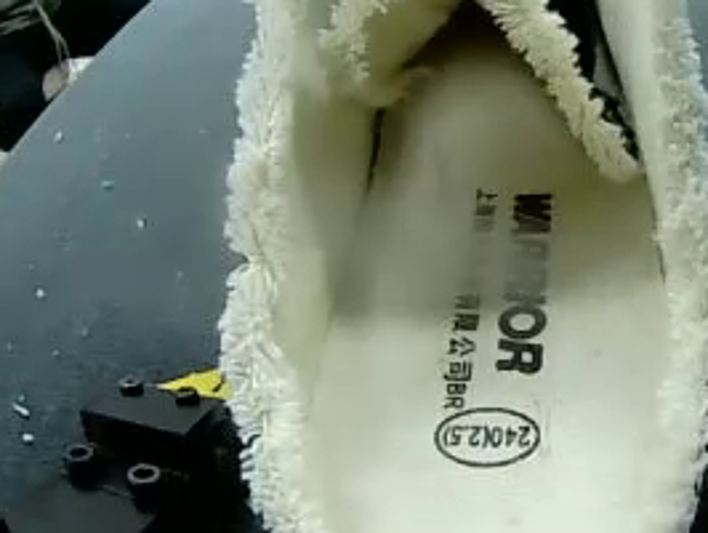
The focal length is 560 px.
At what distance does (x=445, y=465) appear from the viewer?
0.088 m

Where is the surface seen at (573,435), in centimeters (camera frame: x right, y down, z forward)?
(3.4, 2.9, 8.5)

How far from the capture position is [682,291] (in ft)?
0.239

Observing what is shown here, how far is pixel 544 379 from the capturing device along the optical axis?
0.310 feet

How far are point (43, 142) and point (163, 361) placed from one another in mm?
160

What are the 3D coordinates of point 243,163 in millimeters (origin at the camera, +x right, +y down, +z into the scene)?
(-19, -16, 91)

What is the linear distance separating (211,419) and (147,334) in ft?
0.250

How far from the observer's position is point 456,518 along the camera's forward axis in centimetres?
8.0

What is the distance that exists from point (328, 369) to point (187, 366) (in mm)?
54

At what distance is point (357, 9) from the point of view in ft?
0.337

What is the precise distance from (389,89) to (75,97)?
8.36 inches

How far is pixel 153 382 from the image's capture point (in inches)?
5.54

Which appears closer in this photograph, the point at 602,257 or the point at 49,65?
the point at 602,257

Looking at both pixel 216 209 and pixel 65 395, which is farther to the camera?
pixel 216 209

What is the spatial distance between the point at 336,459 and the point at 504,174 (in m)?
0.077

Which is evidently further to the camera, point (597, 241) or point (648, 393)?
point (597, 241)

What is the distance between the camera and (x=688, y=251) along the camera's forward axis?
0.240 feet

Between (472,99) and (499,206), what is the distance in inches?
1.17

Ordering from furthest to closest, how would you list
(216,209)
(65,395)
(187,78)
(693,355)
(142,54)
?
(142,54), (187,78), (216,209), (65,395), (693,355)

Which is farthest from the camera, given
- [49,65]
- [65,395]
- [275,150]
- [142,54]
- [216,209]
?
[49,65]

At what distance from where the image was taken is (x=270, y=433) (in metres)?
0.078

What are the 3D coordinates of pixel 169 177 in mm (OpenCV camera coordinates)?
(-70, -30, 201)

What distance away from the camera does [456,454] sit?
89 mm
